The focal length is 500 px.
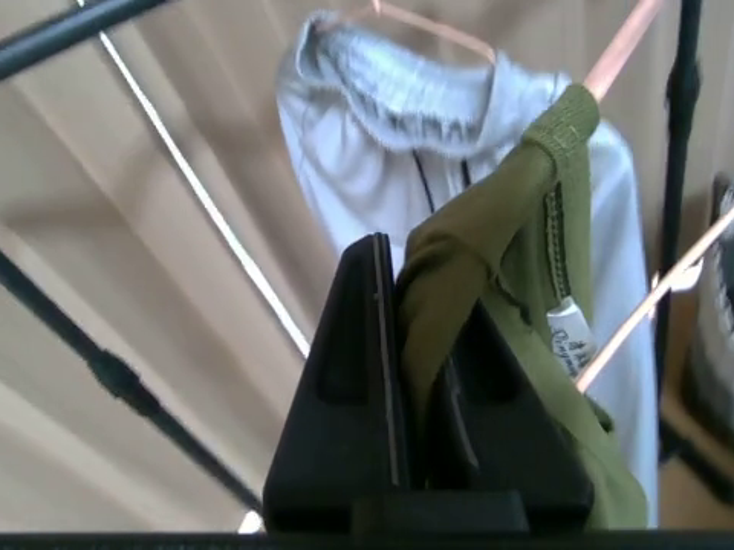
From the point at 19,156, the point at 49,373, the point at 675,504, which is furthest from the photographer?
the point at 675,504

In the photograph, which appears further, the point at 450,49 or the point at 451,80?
the point at 450,49

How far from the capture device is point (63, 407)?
0.79 metres

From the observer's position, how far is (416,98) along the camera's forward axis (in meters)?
0.48

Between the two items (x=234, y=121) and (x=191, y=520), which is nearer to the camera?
(x=234, y=121)

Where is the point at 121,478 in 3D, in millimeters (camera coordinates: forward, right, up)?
(954, -478, -398)

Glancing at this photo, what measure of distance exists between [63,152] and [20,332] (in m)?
0.27

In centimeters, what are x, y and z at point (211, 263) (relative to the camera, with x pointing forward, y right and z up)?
(76.5, -24.0, 1.8)

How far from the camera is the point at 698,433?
105.7 cm

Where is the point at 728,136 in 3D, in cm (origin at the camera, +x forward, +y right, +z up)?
(94.6, 68.5, 26.3)

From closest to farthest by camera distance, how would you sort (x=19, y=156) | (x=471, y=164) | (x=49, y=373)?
1. (x=471, y=164)
2. (x=19, y=156)
3. (x=49, y=373)

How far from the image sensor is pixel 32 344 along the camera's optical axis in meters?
0.72

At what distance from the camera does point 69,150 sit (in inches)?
24.50

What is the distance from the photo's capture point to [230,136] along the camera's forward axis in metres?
0.66

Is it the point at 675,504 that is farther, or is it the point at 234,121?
the point at 675,504

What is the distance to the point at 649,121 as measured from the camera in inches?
33.76

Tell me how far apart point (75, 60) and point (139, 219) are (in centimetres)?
22.2

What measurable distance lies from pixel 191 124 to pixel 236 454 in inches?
26.77

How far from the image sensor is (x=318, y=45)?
50.5 cm

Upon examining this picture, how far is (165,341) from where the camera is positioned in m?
0.81

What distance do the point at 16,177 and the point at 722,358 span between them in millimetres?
1045

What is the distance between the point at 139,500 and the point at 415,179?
0.92 metres

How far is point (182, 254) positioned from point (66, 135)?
22.1 centimetres
